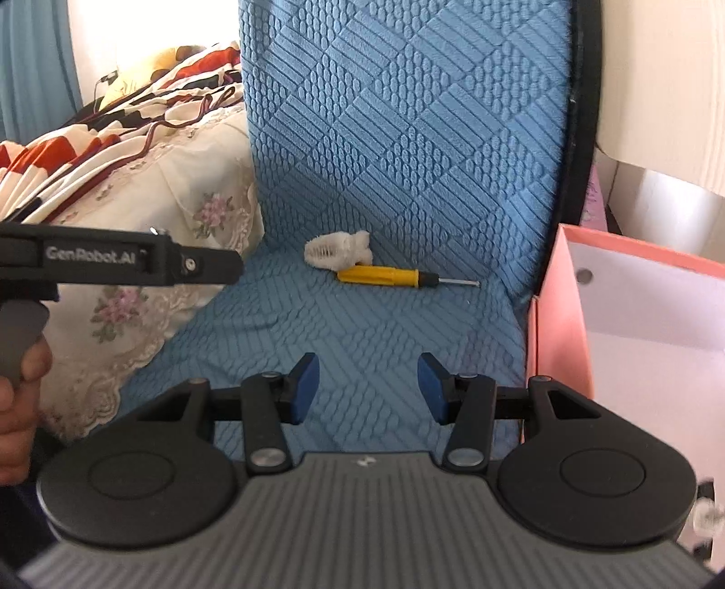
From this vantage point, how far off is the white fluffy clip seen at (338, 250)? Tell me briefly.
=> Somewhere near 34.3 centimetres.
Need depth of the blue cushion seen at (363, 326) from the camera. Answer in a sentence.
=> It's roughly 30.9 centimetres from the lens.
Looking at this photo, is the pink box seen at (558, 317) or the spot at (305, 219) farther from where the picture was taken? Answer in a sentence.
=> The more distant is the spot at (305, 219).
